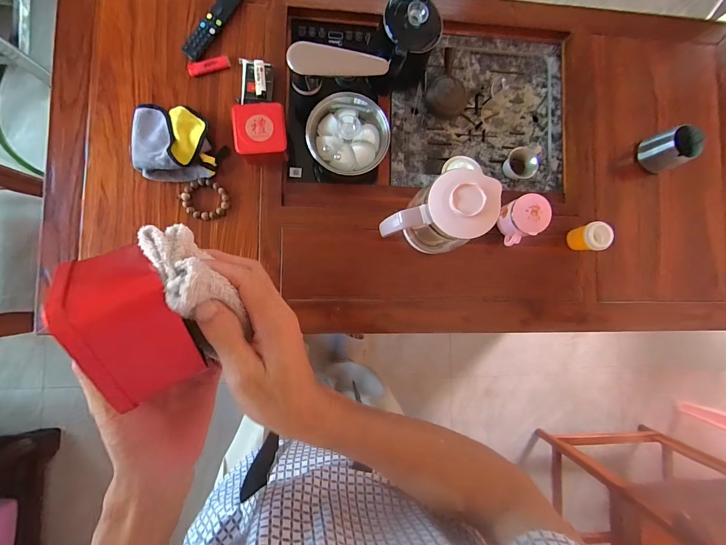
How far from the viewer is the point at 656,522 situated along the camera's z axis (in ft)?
2.994

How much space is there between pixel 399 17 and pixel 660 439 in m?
1.654

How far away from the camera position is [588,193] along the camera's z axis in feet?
2.468

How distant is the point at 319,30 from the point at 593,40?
619 millimetres

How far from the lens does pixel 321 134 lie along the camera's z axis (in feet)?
2.224

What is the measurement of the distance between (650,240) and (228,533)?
1.004m

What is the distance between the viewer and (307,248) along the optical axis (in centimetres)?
71.7

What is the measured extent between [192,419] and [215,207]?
47.8 centimetres

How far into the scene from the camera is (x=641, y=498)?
95.6 centimetres

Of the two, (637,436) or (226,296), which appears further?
(637,436)

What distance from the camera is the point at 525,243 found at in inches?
29.13

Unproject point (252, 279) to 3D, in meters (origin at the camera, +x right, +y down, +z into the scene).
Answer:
(-0.085, 0.005, 0.265)

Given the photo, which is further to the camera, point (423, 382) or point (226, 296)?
point (423, 382)

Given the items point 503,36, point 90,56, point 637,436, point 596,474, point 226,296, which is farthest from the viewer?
point 637,436

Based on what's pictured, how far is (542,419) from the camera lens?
1460 mm

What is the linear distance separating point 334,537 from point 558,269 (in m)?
0.679

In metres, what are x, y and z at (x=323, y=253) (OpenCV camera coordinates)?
(-0.084, -0.041, 0.719)

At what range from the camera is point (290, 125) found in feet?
2.483

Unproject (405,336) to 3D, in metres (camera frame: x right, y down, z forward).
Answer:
(0.174, 0.263, 1.416)

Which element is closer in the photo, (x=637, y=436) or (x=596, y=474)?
(x=596, y=474)

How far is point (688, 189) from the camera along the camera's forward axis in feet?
2.472

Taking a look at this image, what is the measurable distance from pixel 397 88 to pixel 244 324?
691 millimetres

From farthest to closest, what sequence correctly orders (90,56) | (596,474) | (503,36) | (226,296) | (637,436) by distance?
(637,436)
(596,474)
(503,36)
(90,56)
(226,296)
